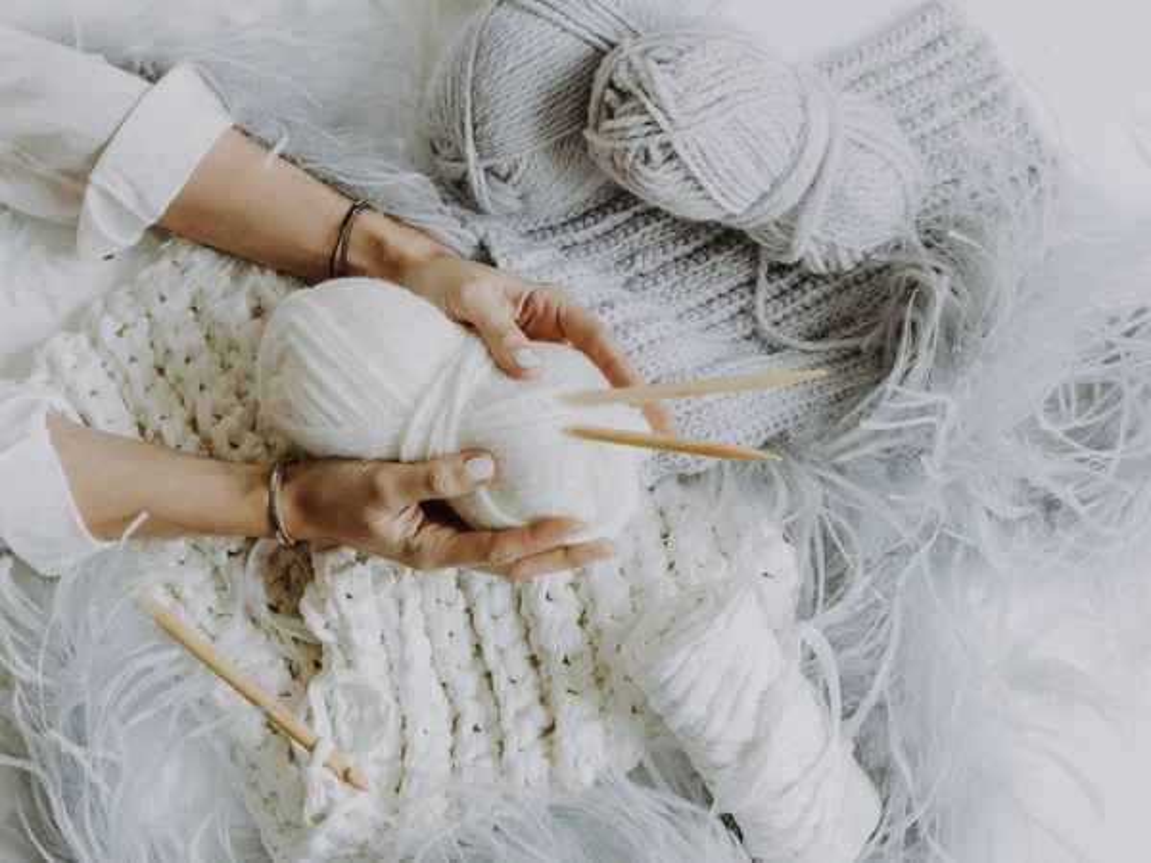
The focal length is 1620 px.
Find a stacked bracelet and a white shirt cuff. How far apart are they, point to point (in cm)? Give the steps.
Stacked bracelet: at (277, 505), depth ≈ 110.1 cm
White shirt cuff: at (148, 162), depth ≈ 111.8 cm
Difference in the image plane ≈ 25.3 cm
Depth difference = 111.8 − 110.1 = 1.7 cm
Total distance = √(difference in the image plane² + depth difference²) = √(25.3² + 1.7²) = 25.4 cm
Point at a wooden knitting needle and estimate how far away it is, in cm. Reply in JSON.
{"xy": [685, 388], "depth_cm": 94.0}
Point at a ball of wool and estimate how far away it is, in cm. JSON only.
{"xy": [444, 405], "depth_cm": 101.1}
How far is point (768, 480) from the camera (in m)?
1.167
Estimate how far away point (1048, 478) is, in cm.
110.9
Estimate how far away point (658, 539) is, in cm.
115.3
